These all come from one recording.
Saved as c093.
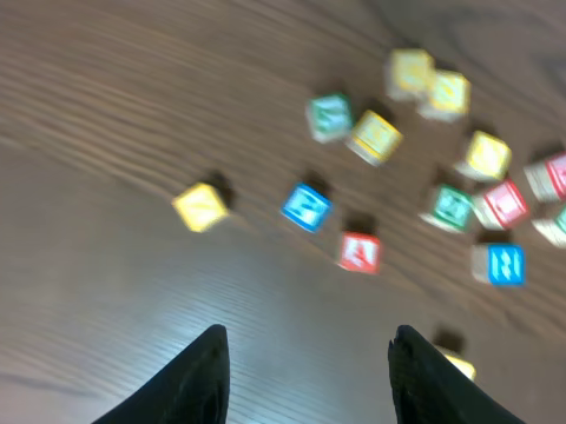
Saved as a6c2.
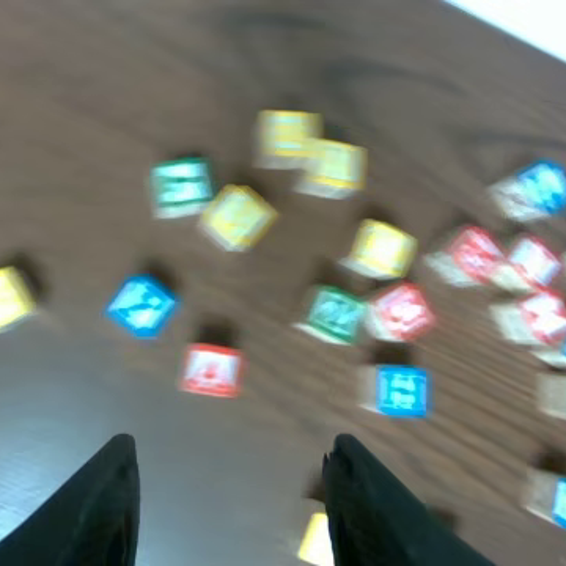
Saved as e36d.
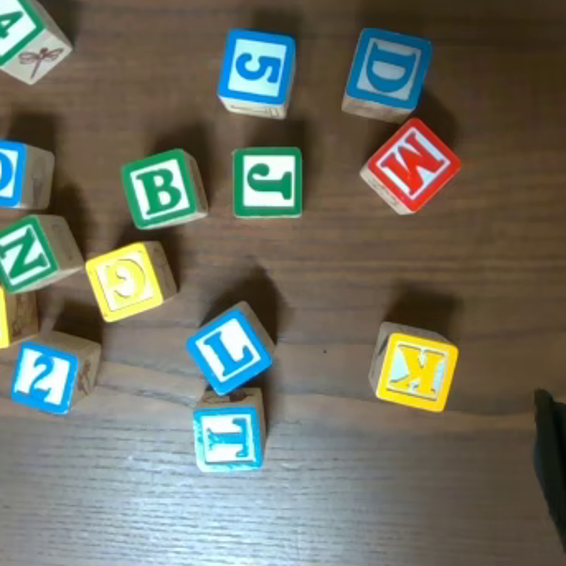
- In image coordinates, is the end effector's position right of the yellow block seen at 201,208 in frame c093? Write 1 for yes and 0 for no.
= 1
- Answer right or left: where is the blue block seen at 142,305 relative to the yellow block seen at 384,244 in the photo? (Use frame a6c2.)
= left
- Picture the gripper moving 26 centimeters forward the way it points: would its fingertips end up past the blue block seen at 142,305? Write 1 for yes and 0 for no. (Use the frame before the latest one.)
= 1
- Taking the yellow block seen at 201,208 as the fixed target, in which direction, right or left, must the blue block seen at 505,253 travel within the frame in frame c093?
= left
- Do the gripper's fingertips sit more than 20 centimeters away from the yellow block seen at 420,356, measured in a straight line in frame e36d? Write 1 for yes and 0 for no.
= 0
